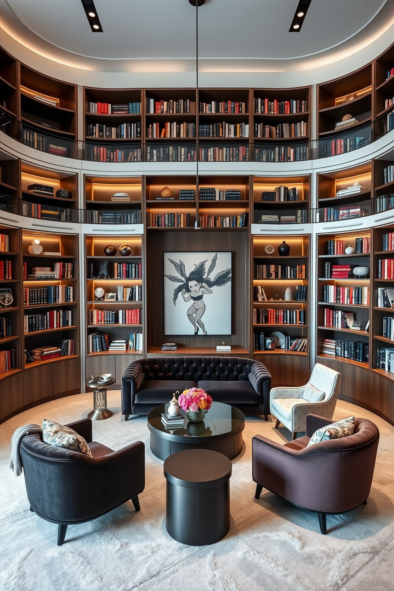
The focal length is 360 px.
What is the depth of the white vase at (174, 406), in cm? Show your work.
Endpoints: (175, 393), (170, 416)
Real span ~ 25.7 cm
Span in the image = sqrt((175 - 170)**2 + (416 - 393)**2) = 24 px
Depth = focal length * real span / span in the image = 360 * 25.7 / 24 = 385.5 cm
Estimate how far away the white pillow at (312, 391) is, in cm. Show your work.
Endpoints: (305, 387), (324, 398)
Real span ~ 27.9 cm
Span in the image = sqrt((324 - 305)**2 + (398 - 387)**2) = 22 px
Depth = focal length * real span / span in the image = 360 * 27.9 / 22 = 456.5 cm
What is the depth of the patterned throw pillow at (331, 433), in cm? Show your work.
Endpoints: (309, 440), (355, 424)
Real span ~ 39.3 cm
Span in the image = sqrt((355 - 309)**2 + (440 - 424)**2) = 49 px
Depth = focal length * real span / span in the image = 360 * 39.3 / 49 = 288.7 cm
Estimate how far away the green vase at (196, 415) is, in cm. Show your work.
Endpoints: (186, 412), (206, 412)
Real span ~ 21.3 cm
Span in the image = 206 - 186 = 20 px
Depth = focal length * real span / span in the image = 360 * 21.3 / 20 = 383.4 cm
